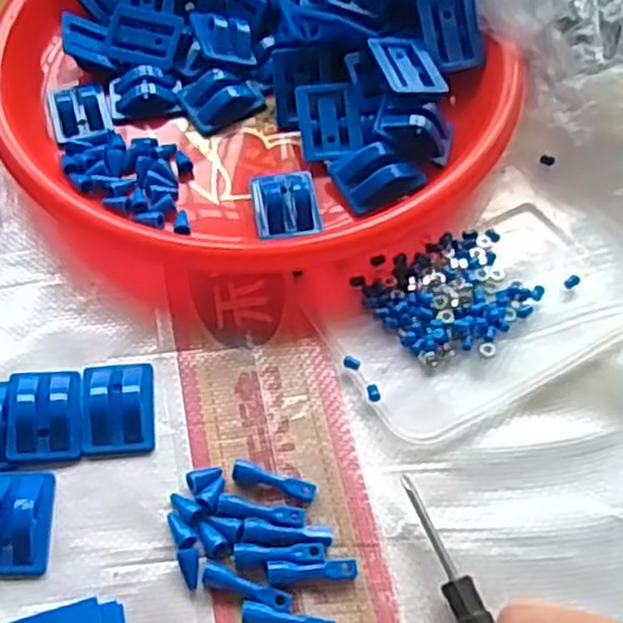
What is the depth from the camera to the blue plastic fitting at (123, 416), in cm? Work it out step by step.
Edge pixels: (120, 364), (119, 457)
Physical size parallel to the image plane ≈ 4.4 cm
Size in pixels = √((120 − 119)² + (457 − 364)²) = 93 px
Focal length ≈ 790 px
Distance from the camera = focal length × physical size ÷ size in pixels = 790 × 4.4 ÷ 93 = 37.4 cm
